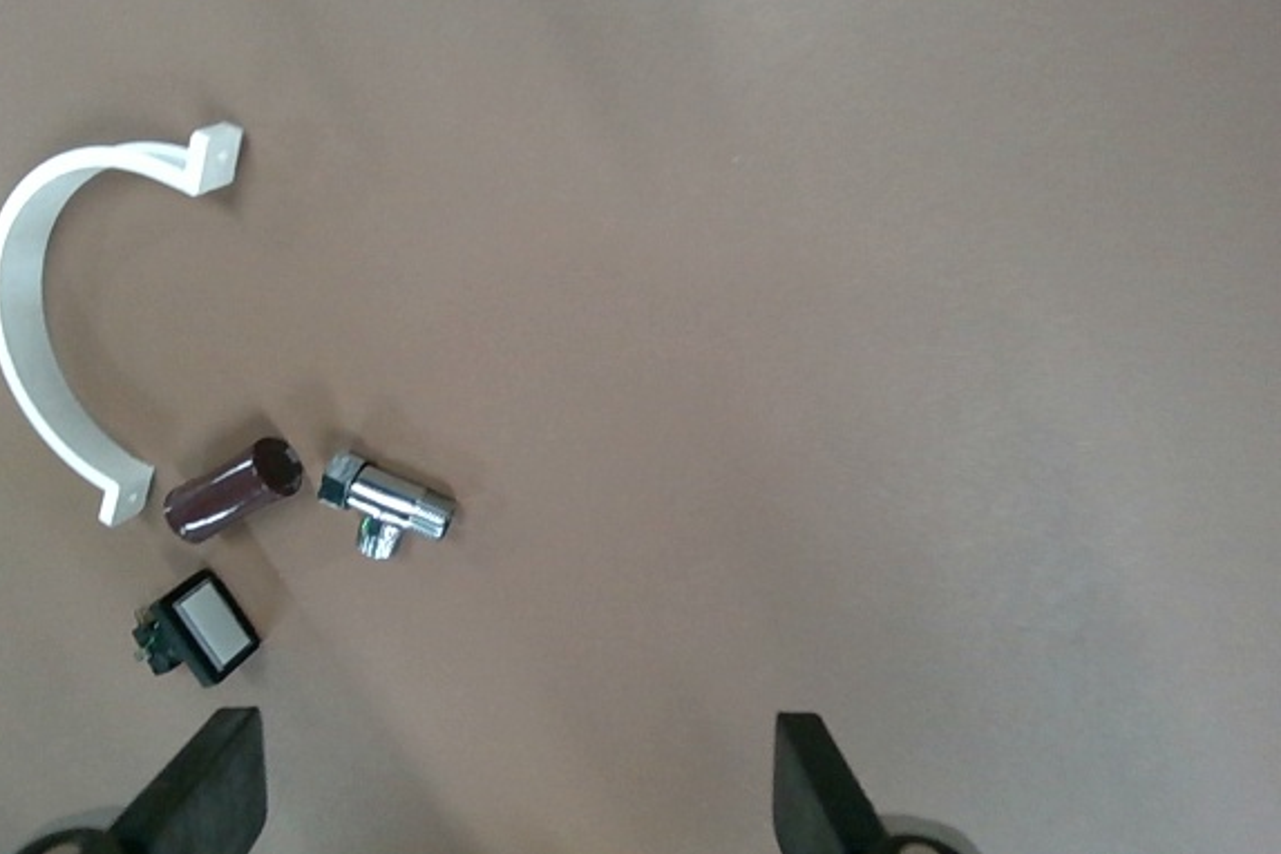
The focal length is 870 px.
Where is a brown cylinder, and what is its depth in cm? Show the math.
Position in the image: (231, 488)
Opposite edges: (169, 522), (296, 457)
Size in pixels = sqrt((296 - 169)^2 + (522 - 457)^2) = 143 px
Physical size: about 6.6 cm
Distance from the camera = focal length * physical size / size in pixels = 870 * 6.6 / 143 = 40.2 cm
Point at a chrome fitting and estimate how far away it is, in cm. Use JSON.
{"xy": [385, 508], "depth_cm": 38.0}
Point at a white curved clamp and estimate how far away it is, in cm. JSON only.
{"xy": [32, 331], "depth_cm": 40.8}
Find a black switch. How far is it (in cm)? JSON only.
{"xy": [202, 631], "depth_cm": 42.2}
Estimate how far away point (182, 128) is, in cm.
36.4
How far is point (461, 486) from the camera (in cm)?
38.9
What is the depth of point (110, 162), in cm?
35.7
